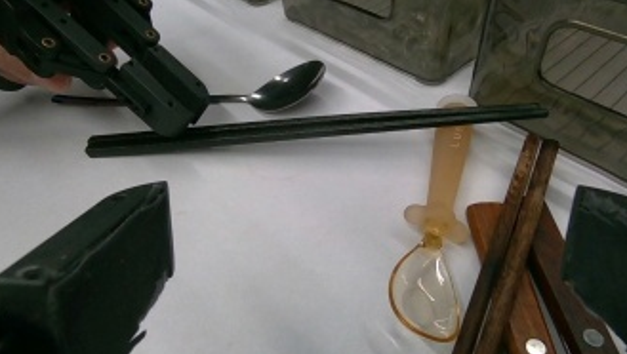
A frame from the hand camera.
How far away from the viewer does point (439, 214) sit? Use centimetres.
Maybe 17.2 cm.
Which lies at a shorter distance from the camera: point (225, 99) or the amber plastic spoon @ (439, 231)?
That would be the amber plastic spoon @ (439, 231).
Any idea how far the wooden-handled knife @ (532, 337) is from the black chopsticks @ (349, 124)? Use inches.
roughly 4.7 in
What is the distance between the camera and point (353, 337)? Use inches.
5.9 in, roughly.
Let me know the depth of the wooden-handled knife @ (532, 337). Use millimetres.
Depth: 134 mm.
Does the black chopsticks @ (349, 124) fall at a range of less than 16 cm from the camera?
No
